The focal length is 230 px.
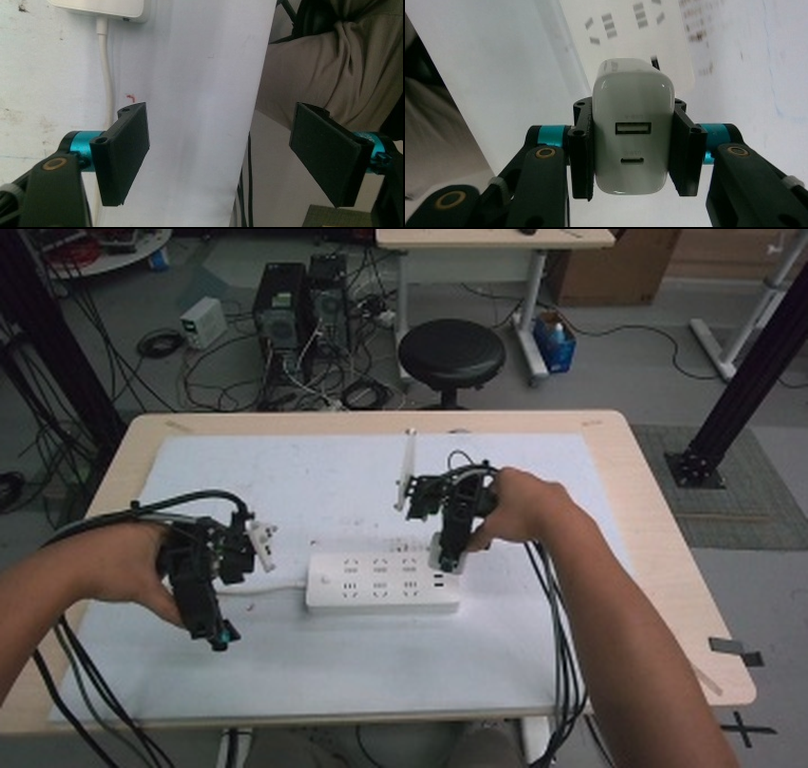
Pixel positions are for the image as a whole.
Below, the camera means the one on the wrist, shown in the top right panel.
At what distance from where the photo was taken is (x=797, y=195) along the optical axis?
0.063 meters

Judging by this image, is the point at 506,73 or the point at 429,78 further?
the point at 429,78

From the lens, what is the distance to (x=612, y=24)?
0.178 m

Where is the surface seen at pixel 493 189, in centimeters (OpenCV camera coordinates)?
(-3.2, 2.2, 6.5)

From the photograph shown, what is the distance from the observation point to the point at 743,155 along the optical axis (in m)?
0.071

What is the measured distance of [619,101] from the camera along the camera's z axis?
89mm

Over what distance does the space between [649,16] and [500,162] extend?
202 mm

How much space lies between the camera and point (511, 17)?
202 millimetres

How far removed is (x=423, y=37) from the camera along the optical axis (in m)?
0.204

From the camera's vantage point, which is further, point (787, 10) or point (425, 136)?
point (425, 136)

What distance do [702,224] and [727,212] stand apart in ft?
0.790

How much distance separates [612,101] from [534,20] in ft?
0.501

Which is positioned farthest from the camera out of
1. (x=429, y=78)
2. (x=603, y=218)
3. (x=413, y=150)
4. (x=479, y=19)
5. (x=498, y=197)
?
(x=429, y=78)

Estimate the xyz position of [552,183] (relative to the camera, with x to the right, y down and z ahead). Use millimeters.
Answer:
(-14, 18, 60)

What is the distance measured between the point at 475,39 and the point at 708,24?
21.1 cm

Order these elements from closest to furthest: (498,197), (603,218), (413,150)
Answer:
(498,197) → (603,218) → (413,150)

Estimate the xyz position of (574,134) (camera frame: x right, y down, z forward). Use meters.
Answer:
(-0.011, 0.008, 0.082)

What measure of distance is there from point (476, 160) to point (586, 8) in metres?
0.324

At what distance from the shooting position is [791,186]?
64mm

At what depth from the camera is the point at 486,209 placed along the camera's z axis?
0.060 metres

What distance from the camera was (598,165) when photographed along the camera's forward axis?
0.319ft

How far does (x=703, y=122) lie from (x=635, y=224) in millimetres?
142

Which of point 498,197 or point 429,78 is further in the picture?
point 429,78
